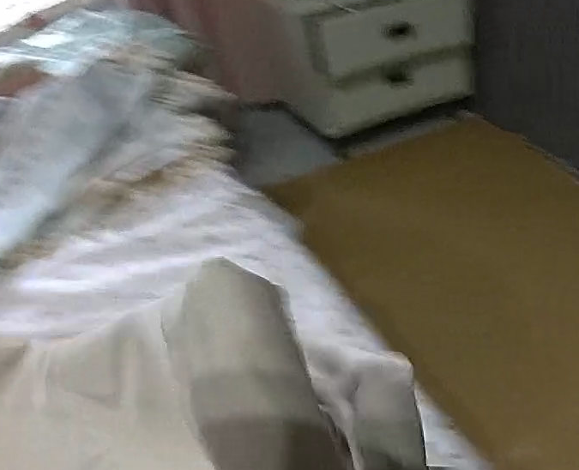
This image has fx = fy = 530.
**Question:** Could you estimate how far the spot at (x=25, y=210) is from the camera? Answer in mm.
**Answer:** Approx. 570 mm

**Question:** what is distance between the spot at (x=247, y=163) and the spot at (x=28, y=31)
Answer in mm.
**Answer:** Approx. 760 mm

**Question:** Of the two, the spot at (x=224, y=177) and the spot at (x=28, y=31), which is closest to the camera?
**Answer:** The spot at (x=224, y=177)

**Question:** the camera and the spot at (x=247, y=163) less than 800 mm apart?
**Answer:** No

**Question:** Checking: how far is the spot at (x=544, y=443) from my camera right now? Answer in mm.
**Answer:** Approx. 648 mm

